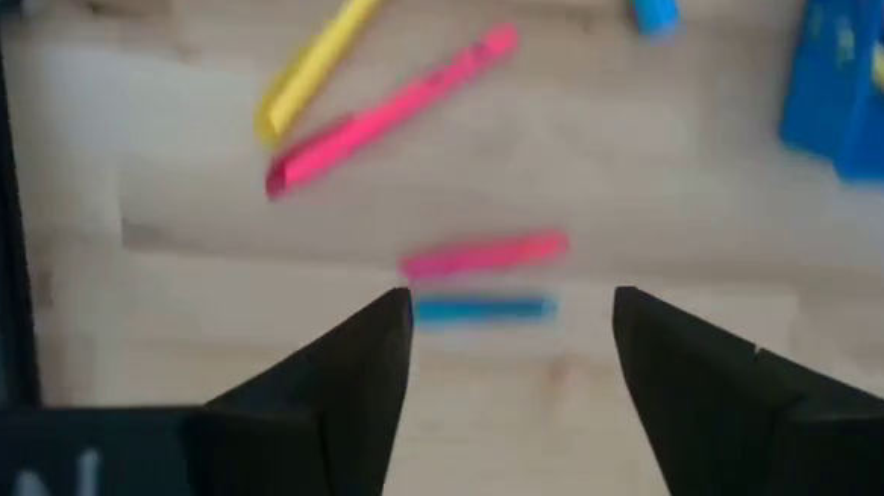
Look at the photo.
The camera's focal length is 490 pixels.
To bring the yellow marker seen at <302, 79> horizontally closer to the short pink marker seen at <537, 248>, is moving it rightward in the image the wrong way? no
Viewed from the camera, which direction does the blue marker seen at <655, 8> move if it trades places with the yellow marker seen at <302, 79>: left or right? left
